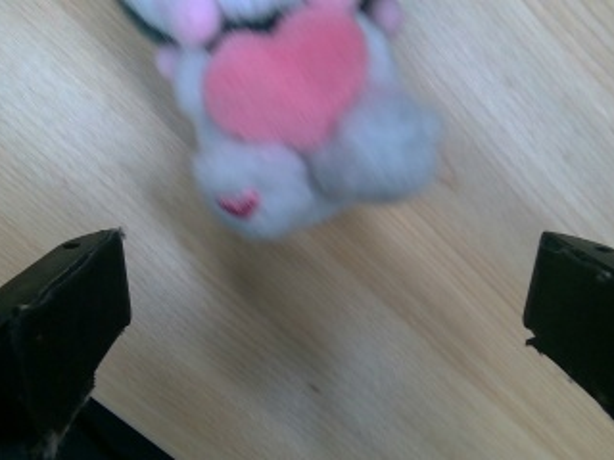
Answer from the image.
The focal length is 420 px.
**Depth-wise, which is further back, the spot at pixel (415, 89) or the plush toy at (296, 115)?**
the spot at pixel (415, 89)

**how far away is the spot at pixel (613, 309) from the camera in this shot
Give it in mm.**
72 mm

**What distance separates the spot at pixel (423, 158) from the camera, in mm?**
80 mm

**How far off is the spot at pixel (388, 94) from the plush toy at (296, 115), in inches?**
0.7 in

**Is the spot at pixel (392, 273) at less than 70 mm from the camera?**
no

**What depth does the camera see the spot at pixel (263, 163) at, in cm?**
8.1 cm

